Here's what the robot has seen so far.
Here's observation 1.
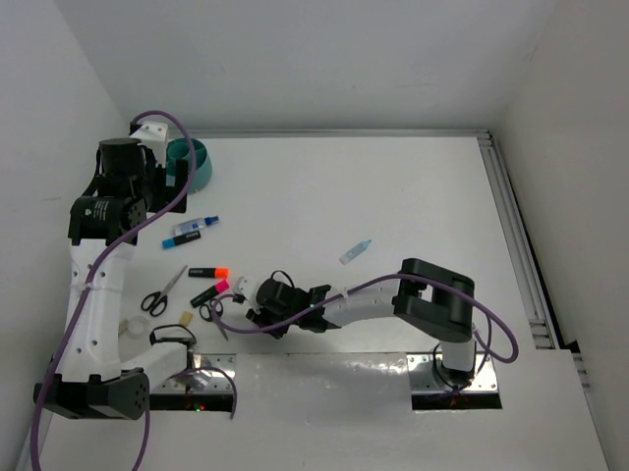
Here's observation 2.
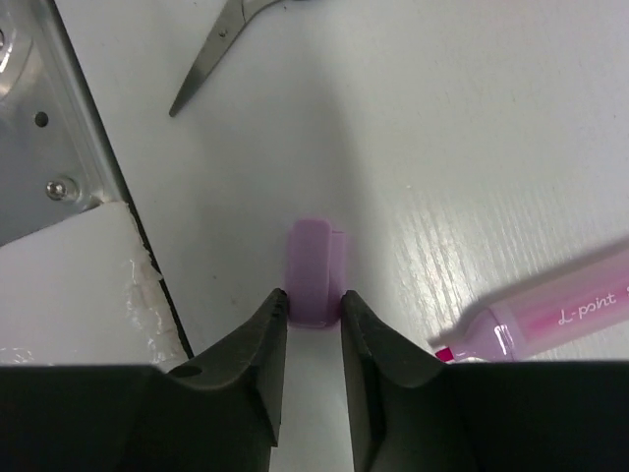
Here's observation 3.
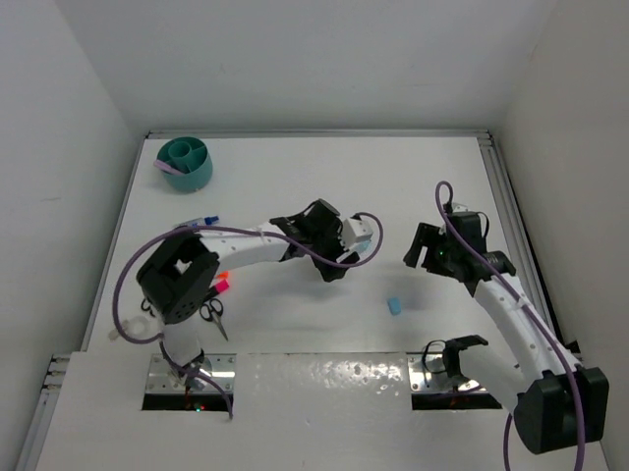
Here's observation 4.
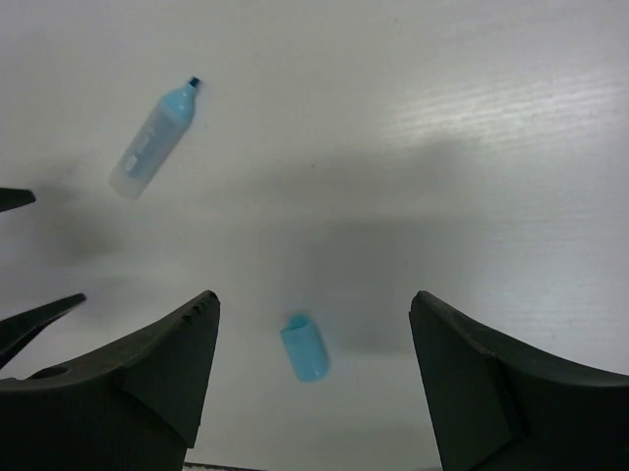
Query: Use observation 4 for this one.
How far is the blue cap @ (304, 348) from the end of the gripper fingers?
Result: The fingertips are 12.3 cm from the blue cap @ (304, 348).
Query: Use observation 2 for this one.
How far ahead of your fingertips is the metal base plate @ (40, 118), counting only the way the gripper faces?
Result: 5.9 cm more.
